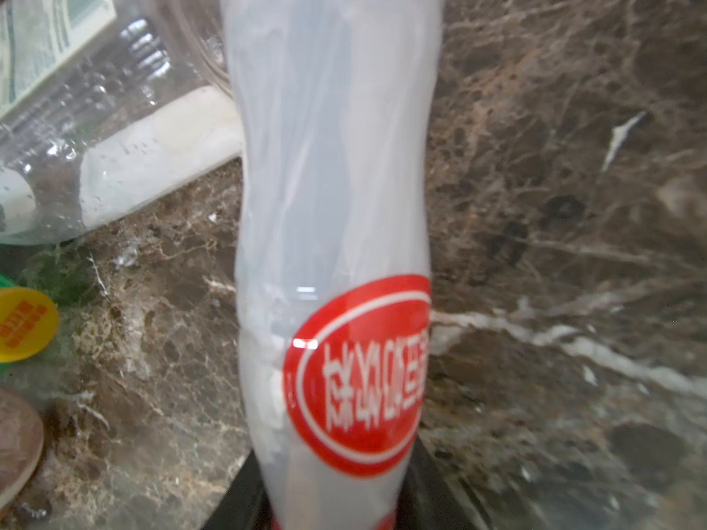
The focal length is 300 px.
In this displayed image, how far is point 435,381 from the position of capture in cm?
10.4

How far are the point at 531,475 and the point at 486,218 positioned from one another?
7.6cm

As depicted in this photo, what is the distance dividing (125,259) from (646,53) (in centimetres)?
22.0

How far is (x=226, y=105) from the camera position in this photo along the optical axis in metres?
0.094

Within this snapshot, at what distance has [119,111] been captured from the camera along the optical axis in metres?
0.083

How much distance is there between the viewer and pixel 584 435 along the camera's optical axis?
9.2 cm

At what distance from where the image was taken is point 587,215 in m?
0.096

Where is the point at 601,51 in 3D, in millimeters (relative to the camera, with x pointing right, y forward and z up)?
(78, 98, 63)

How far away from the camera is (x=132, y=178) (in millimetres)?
109

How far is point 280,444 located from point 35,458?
164 mm

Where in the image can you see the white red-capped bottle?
(336, 184)

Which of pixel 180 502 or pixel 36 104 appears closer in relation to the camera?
pixel 36 104

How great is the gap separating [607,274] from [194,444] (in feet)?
0.547

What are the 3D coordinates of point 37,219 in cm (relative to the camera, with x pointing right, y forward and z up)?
(-13.0, 11.4, 1.8)

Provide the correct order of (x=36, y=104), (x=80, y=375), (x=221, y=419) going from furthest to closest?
1. (x=80, y=375)
2. (x=221, y=419)
3. (x=36, y=104)

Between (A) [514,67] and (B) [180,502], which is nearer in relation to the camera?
(A) [514,67]

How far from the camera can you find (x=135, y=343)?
0.141 meters

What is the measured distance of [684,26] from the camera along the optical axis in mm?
93
